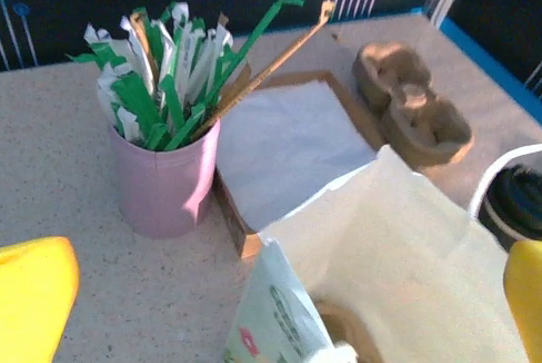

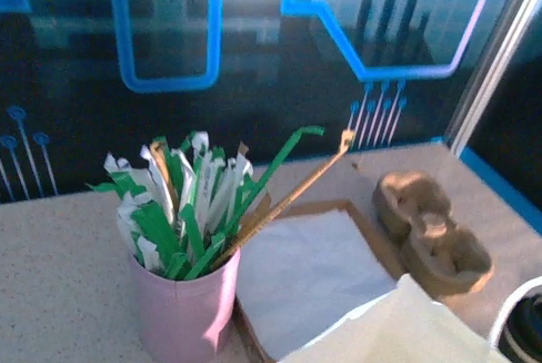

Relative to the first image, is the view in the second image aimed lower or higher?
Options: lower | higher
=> higher
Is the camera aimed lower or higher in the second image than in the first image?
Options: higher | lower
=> higher
